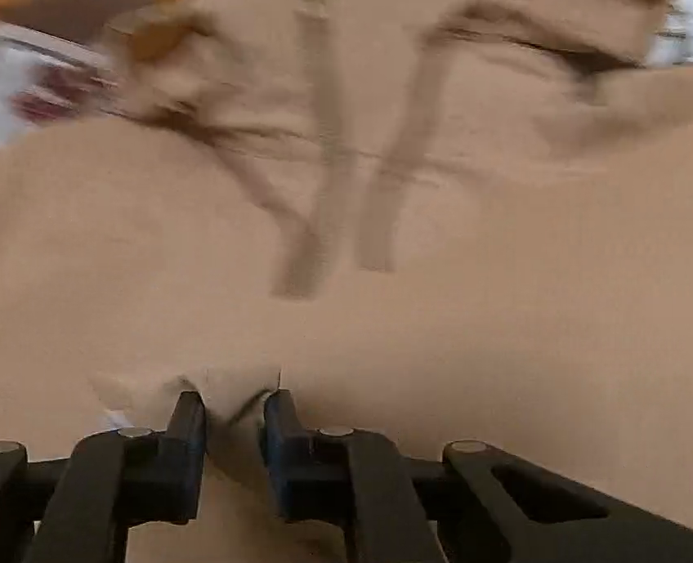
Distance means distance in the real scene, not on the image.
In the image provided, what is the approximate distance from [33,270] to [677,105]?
1.150 feet

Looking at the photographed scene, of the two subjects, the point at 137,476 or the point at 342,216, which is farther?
the point at 342,216

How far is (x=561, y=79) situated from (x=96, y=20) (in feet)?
1.259

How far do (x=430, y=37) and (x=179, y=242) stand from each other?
175mm

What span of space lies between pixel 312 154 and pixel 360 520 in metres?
0.263

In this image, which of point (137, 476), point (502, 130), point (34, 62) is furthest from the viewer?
point (34, 62)

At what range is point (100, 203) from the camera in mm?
346

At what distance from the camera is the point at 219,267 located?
298mm

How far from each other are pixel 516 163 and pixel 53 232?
266 mm

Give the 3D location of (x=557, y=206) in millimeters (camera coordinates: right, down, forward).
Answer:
(95, -32, 260)

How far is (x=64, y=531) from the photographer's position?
0.062 m

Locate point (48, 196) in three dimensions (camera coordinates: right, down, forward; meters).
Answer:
(-0.190, -0.055, 0.358)

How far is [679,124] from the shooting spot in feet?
0.793

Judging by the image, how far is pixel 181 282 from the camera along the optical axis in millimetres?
299

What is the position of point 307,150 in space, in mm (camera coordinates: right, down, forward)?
(-20, -69, 318)

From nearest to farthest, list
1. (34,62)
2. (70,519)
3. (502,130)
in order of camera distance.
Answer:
(70,519) < (502,130) < (34,62)

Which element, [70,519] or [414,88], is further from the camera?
[414,88]

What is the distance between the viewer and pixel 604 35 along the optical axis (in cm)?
27.2

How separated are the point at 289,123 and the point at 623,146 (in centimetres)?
17.6

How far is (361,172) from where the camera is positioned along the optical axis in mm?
301

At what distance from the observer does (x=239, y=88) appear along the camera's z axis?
0.344m

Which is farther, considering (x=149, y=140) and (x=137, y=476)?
(x=149, y=140)

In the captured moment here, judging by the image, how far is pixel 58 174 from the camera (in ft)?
1.204
